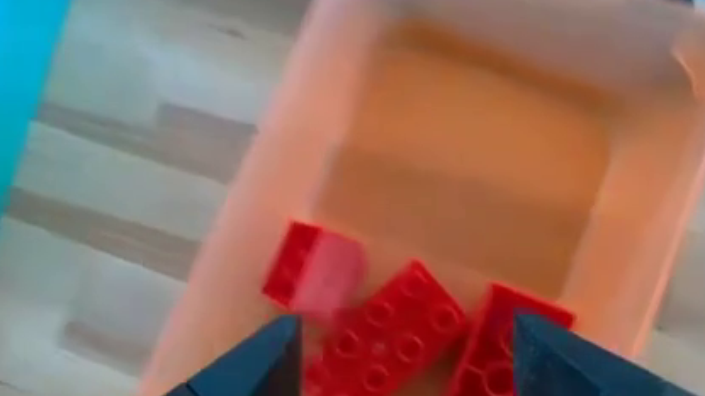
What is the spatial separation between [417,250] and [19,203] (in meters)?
0.177

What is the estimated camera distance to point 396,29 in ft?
0.775

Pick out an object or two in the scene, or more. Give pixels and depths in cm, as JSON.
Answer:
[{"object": "orange bin", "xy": [520, 123], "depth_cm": 23.3}]

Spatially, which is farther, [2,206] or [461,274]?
[2,206]

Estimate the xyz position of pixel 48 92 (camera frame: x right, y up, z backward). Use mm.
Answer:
(-138, 47, -256)

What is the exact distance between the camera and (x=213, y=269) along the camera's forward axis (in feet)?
0.550

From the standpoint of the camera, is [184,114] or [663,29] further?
[184,114]

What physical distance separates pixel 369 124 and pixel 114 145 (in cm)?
11.4

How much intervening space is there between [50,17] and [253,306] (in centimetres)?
15.7

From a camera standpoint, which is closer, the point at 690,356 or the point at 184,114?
the point at 690,356

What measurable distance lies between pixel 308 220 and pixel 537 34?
11.5cm

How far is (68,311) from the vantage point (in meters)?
0.234

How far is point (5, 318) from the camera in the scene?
0.772ft

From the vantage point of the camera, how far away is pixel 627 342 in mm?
156

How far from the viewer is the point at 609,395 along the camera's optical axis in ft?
0.229

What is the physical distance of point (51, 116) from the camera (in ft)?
0.831

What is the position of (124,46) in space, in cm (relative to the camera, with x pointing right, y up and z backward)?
(-10.4, 6.8, -25.8)

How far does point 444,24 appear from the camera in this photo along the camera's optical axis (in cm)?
22.9
